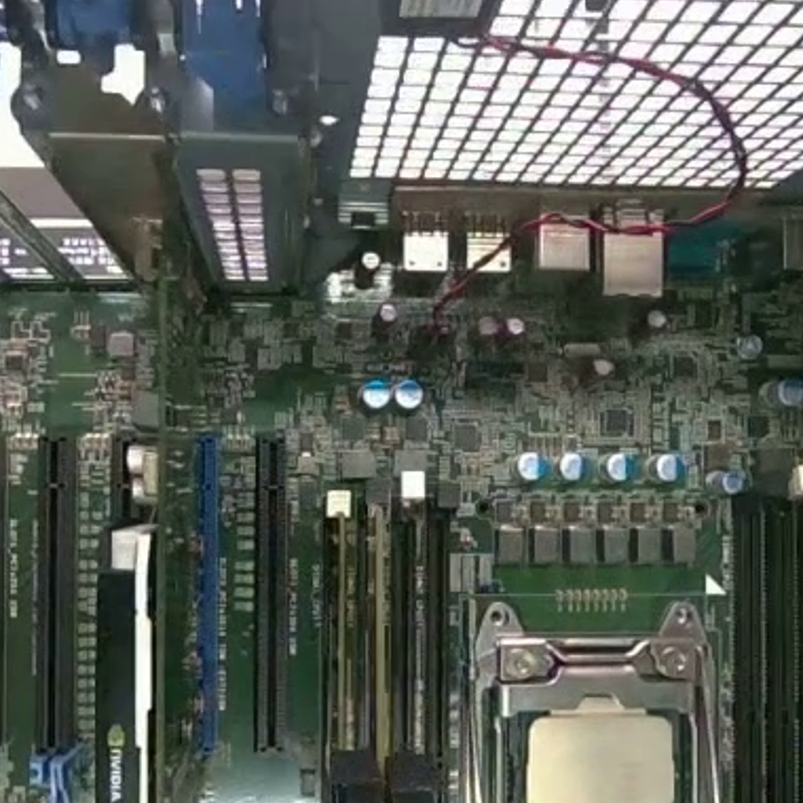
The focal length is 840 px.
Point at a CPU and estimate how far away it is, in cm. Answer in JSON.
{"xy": [601, 780], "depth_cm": 24.2}
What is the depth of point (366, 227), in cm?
23.0
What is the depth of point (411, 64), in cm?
15.4
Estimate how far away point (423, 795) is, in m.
0.135
